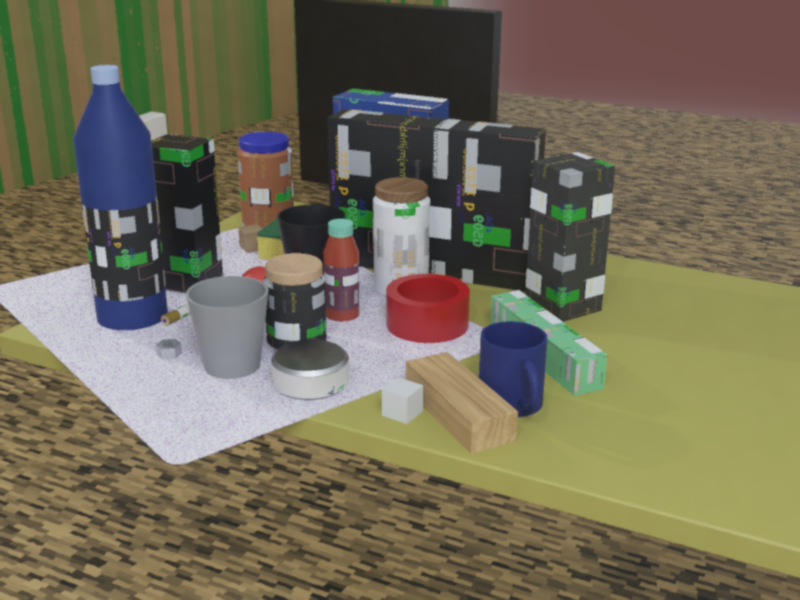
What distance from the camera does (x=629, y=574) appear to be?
1946 millimetres

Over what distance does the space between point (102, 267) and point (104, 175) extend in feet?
0.382

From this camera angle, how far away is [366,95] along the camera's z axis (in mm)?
1522

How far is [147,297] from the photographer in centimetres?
123.5

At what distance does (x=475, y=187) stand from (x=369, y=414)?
39.6 cm

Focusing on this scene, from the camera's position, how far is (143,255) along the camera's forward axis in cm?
121.3

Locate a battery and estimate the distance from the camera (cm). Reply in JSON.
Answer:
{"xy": [175, 315], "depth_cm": 125.5}

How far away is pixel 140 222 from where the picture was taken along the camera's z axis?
47.10 inches

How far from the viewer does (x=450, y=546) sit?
79.60 inches

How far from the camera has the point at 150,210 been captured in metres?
1.205

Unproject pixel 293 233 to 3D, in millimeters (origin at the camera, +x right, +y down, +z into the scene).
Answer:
(-135, -84, 1287)

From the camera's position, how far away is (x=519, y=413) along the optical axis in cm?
105.4

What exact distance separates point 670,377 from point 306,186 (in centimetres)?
315.7

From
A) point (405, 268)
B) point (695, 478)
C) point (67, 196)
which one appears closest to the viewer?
point (695, 478)

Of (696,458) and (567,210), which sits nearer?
(696,458)

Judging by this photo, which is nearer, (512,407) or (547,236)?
(512,407)

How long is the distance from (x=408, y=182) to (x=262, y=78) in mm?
3959

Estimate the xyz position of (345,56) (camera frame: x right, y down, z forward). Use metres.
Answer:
(-0.211, -0.945, 3.931)
